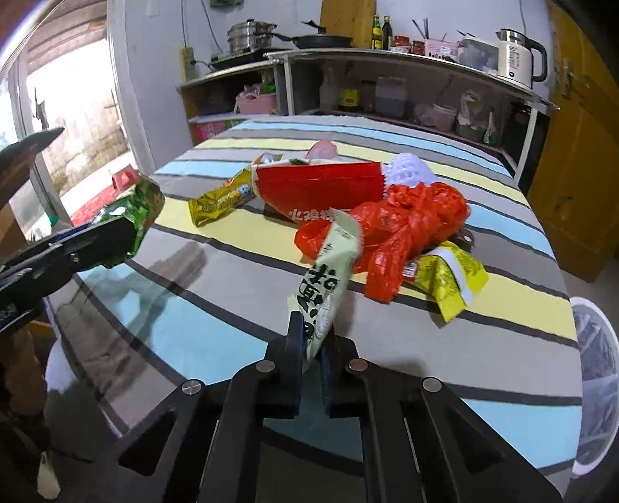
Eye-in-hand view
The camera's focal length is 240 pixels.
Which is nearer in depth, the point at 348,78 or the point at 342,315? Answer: point at 342,315
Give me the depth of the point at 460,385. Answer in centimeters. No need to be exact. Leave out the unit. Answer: 10
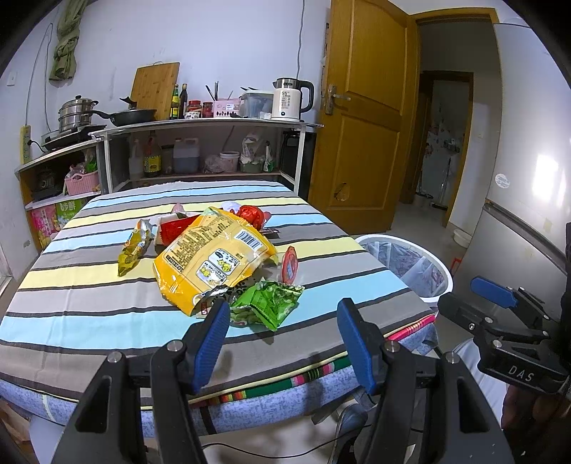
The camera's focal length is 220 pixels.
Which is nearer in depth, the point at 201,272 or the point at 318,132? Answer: point at 201,272
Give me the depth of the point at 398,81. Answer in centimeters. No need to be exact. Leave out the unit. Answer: 104
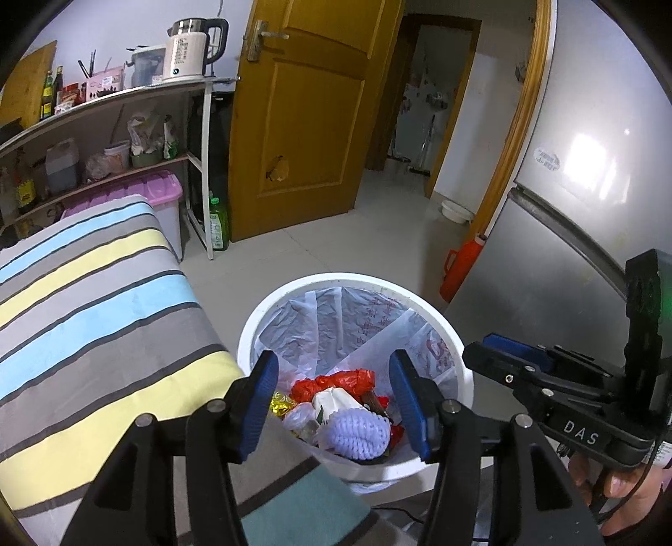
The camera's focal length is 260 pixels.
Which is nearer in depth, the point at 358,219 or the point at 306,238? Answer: point at 306,238
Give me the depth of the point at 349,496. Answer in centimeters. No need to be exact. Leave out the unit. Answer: 11
